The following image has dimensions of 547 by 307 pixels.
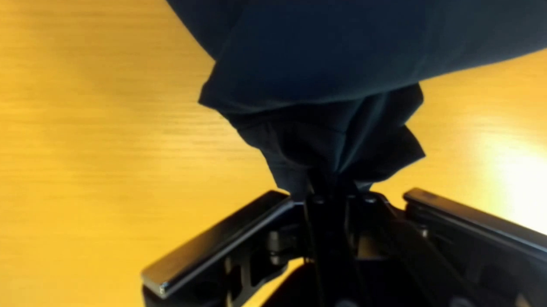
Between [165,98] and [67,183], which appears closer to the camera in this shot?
[165,98]

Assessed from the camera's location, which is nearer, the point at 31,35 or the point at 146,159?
the point at 31,35

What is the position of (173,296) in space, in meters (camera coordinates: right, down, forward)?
(-0.027, 0.038, 0.085)

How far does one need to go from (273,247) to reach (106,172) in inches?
6.17

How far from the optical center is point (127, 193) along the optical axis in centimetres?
23.3

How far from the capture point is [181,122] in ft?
0.664

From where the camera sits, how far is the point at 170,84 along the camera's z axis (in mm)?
188

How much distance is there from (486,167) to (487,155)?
1.1 cm

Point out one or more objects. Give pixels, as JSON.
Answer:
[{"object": "cloth", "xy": [324, 53]}]

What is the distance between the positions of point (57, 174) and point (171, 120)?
3.80 inches

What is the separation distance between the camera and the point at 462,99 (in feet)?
0.650

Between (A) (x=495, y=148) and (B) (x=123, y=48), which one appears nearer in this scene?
(B) (x=123, y=48)

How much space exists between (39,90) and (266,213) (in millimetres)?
164

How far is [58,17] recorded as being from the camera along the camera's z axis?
0.167 meters

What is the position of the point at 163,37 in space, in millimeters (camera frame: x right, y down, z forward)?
(-60, -63, 174)

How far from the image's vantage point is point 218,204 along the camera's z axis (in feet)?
0.790

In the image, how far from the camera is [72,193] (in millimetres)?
232

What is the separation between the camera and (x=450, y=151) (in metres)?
0.219
